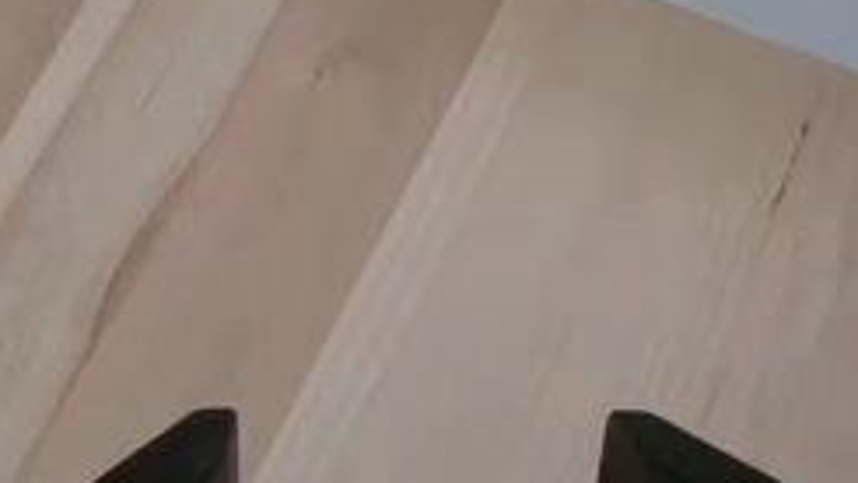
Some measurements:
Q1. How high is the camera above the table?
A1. 9.6 in

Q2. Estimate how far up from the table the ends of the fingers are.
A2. 5.2 in

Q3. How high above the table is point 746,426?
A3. 0.0 in

